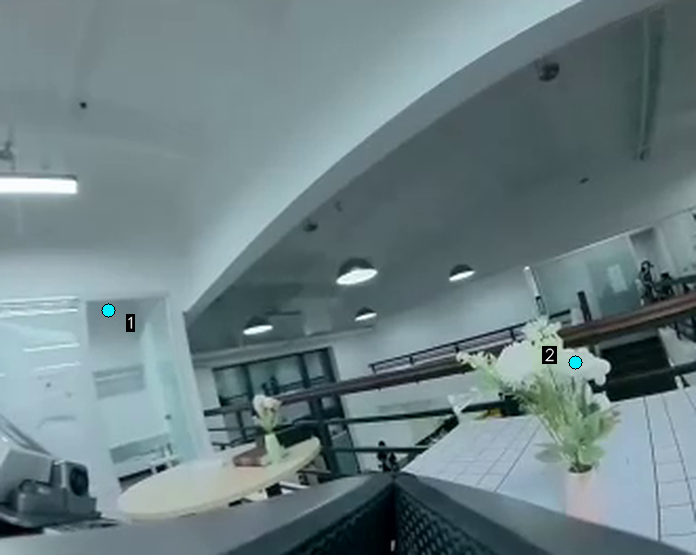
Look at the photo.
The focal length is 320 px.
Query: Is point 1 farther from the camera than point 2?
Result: Yes.
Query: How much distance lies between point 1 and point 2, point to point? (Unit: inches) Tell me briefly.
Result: Estimated: 165.9 inches.
